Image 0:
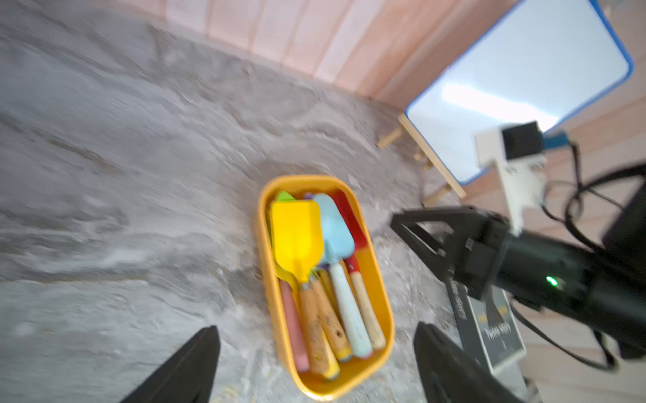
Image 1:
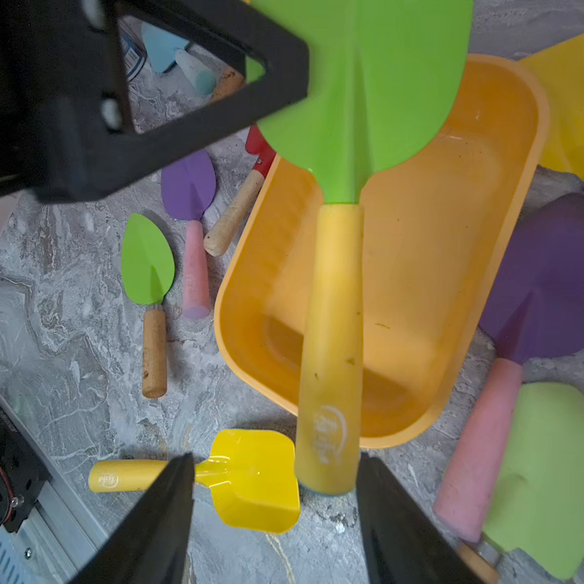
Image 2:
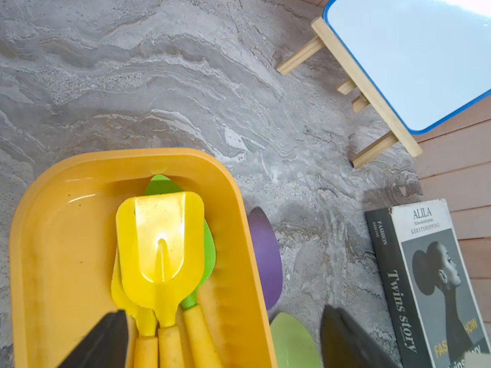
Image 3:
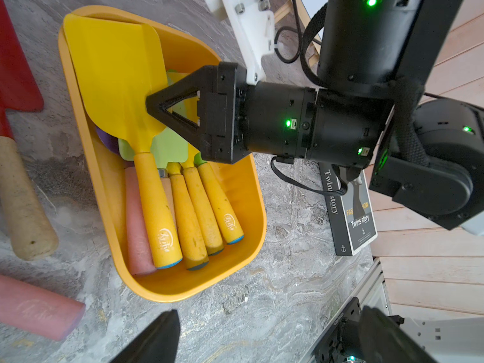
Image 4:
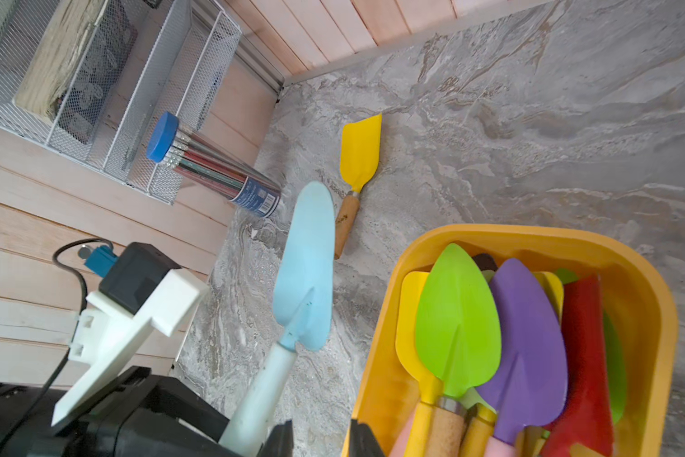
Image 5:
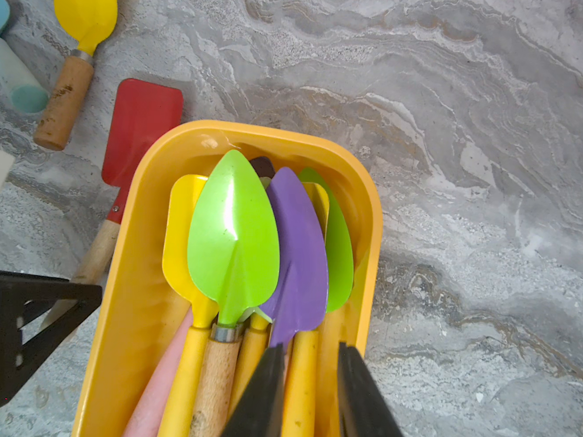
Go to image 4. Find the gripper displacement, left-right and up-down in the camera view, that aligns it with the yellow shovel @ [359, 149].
4.6 cm right and 3.7 cm up.

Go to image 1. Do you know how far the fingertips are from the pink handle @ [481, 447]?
16.6 cm.

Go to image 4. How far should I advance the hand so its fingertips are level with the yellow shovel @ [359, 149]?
37.6 cm.

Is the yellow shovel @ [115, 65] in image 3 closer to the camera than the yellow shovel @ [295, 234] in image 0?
Yes.

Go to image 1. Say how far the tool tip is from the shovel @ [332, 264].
6.7 cm.

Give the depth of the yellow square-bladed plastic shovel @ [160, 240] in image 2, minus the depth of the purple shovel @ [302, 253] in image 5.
4.7 cm.

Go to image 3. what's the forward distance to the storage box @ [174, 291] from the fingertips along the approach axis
7.0 cm.

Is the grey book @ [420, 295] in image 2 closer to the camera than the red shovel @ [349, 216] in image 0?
No.

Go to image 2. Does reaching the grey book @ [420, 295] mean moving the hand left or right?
Right.

